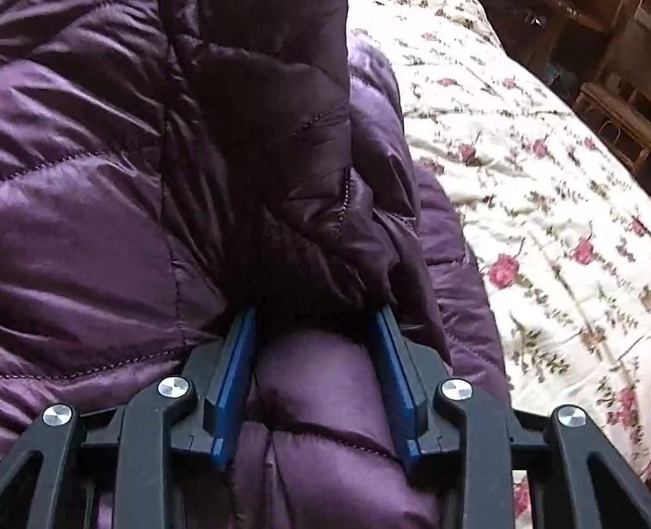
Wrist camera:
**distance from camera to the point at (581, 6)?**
Maybe 1.151 m.

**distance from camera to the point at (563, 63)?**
The camera is 1.270 m from the point at (563, 63).

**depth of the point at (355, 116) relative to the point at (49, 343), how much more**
0.047 m, approximately.

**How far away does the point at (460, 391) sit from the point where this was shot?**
Approximately 0.076 m.

